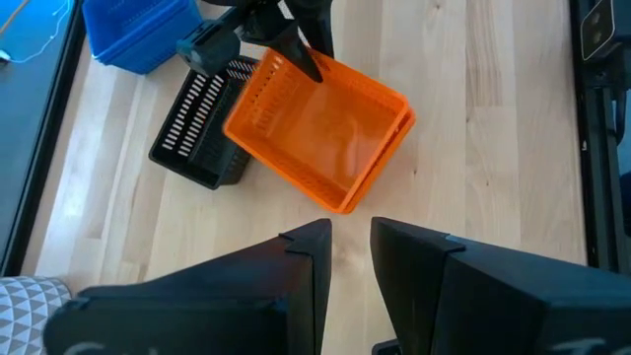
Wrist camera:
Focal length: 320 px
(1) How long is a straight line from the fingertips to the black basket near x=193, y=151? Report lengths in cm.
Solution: 35.2cm
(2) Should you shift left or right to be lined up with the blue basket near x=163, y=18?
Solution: left
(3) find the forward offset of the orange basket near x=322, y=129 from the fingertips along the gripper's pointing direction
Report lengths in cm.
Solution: 27.0cm
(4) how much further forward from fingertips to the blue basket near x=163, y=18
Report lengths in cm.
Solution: 36.5cm
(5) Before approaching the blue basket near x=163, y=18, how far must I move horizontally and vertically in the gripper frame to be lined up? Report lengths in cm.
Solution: 21.5cm left, then 11.4cm up
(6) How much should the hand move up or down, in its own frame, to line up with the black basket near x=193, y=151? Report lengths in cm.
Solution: 5.0cm down
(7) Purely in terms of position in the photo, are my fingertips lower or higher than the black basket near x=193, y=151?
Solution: lower
